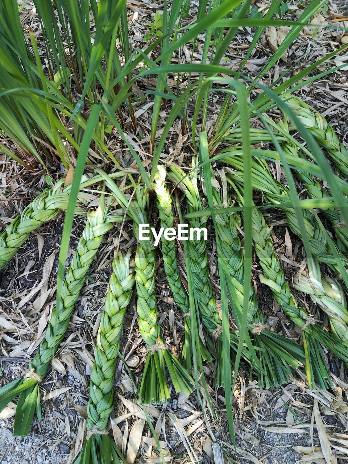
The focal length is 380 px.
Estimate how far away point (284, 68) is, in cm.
94.9
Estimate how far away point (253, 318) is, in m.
0.754
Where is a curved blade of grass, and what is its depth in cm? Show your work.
Pixel: (74, 197)
Edge pixels: (57, 309), (95, 104)
Size in pixels = sqrt((95 - 57)^2 + (309 - 104)^2) = 208 px
Physical size ≈ 24.2 cm
Distance from the camera = focal length * physical size / size in pixels = 380 * 24.2 / 208 = 44.2 cm
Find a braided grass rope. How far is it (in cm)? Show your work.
Pixel: (149, 310)
Edge pixels: (103, 171), (166, 399)
Size in pixels = sqrt((166 - 103)^2 + (399 - 171)^2) = 237 px
Physical size ≈ 45.5 cm
Distance from the camera = focal length * physical size / size in pixels = 380 * 45.5 / 237 = 73.0 cm
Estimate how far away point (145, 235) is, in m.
0.740
